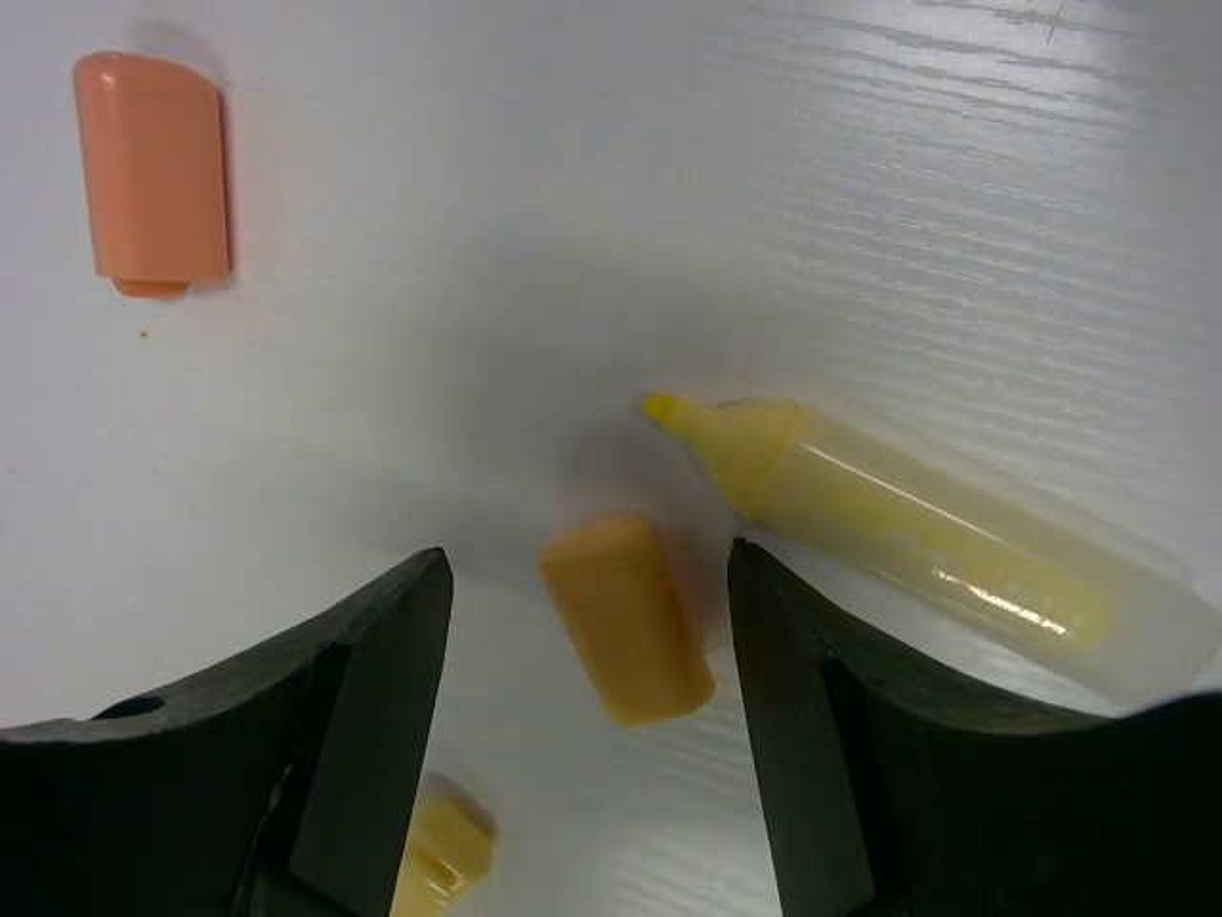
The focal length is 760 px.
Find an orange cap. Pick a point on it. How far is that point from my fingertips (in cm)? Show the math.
Where the fingertips would meet: at (588, 561), depth ~ 14.9 cm
Orange cap: at (146, 109), depth ~ 13.8 cm
Ahead = object depth - fingertip depth = 13.8 - 14.9 = -1.1 cm
Right of the fingertips ~ -8.1 cm
Down from the fingertips ~ -8.5 cm
Distance = sqrt(ahead**2 + right**2 + down**2) = sqrt((-1.1)**2 + (-8.1)**2 + (-8.5)**2) = 11.8 cm
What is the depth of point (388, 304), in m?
0.153
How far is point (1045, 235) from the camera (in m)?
0.122
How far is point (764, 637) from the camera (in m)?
0.115
